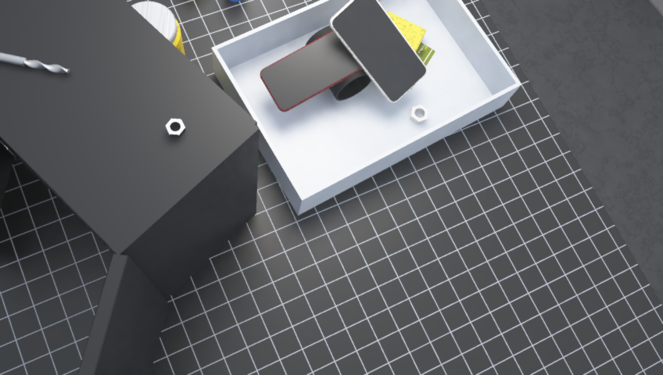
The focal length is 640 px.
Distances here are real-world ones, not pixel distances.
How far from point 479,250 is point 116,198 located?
553 mm

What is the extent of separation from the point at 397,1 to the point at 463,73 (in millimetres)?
163

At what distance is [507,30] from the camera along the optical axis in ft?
7.188

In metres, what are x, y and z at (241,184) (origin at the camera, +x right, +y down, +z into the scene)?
(-0.103, -0.003, 0.734)

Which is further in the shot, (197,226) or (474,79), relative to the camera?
(474,79)

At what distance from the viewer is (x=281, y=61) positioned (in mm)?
918

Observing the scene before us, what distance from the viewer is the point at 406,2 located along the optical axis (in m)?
1.059

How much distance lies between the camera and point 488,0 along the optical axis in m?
2.221

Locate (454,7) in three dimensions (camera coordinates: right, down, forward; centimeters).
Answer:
(19.4, -28.4, 100.2)

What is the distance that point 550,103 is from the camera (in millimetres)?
2120

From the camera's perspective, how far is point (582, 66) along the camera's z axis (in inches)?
85.90

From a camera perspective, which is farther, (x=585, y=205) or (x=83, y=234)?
(x=585, y=205)

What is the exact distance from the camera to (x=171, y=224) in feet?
2.071

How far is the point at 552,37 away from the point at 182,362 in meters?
1.831

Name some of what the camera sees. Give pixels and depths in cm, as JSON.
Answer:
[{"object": "nut", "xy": [174, 123], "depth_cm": 61.4}, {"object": "phone", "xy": [309, 71], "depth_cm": 92.1}]

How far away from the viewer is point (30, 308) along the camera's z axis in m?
0.839

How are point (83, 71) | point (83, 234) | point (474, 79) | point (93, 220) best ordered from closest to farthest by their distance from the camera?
point (93, 220), point (83, 71), point (83, 234), point (474, 79)

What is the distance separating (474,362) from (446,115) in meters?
0.376
